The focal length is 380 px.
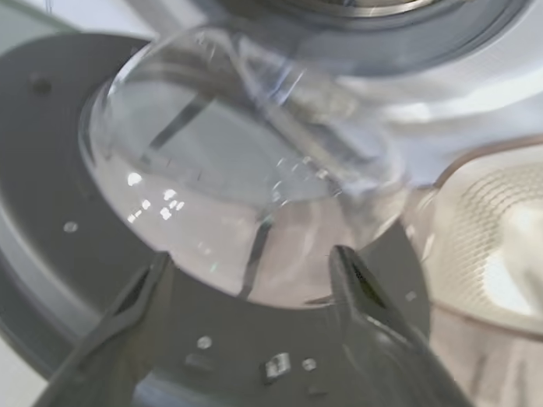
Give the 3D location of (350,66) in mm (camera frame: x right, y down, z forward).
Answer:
(97, -170, 481)

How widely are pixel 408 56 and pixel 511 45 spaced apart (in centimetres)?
10.8

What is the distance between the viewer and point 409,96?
50.1 centimetres

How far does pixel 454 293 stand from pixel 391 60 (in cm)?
35.3

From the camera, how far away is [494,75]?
41.6 cm

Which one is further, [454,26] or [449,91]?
[449,91]

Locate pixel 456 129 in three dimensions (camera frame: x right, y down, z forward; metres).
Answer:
(0.249, -0.099, 0.527)

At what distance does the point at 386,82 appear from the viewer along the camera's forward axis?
48.9 centimetres

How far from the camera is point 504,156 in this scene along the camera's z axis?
0.525 metres

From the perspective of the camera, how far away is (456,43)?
40.6 centimetres

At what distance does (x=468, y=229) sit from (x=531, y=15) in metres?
0.369

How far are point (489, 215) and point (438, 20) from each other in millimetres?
342

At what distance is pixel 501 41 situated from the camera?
0.372 meters

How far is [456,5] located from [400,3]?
0.079 metres

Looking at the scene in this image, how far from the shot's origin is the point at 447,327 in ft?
2.109

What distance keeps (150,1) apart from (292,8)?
17.4 centimetres

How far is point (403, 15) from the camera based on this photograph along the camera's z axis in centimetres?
47.3

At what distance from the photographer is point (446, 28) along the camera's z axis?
1.391 feet

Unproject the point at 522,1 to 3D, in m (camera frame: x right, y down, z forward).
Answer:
(0.209, -0.169, 0.323)
